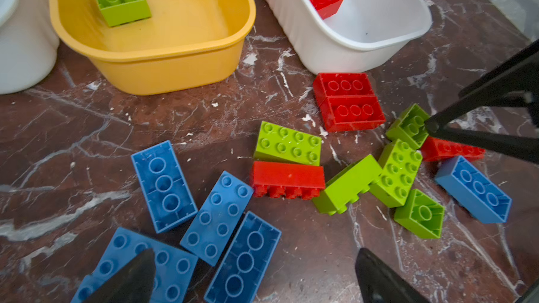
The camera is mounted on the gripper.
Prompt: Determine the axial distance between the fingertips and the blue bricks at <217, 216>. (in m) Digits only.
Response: 0.062

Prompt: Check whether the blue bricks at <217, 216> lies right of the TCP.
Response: no

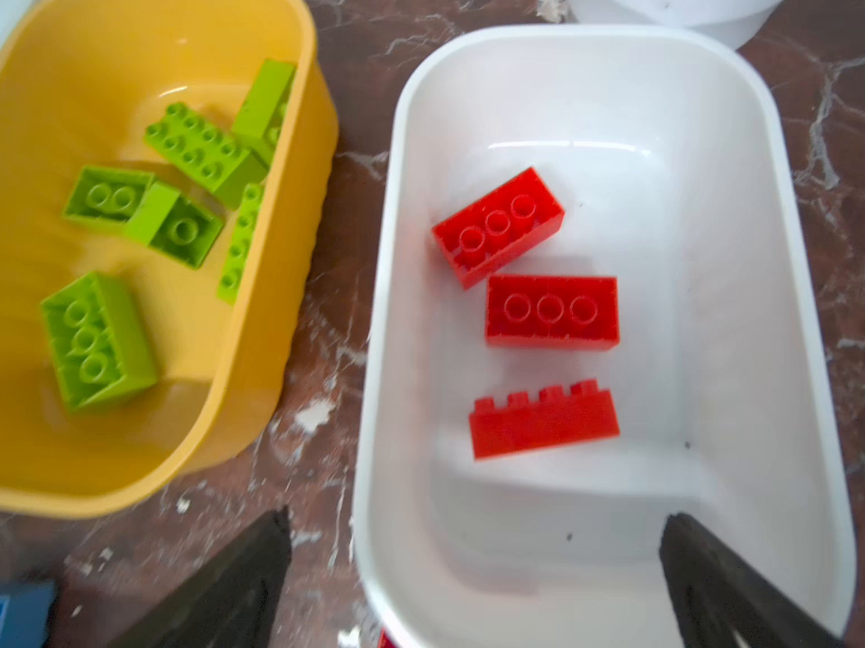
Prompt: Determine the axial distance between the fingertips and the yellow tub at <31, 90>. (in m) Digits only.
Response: 0.171

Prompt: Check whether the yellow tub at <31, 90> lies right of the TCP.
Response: no

